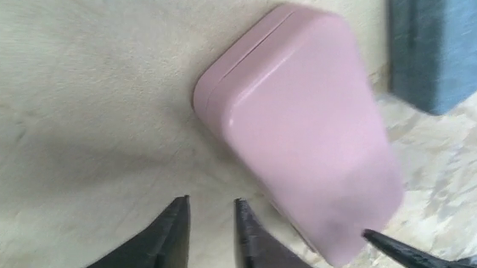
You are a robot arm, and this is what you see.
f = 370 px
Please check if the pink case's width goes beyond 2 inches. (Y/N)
Y

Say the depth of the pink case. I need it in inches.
5.8 inches

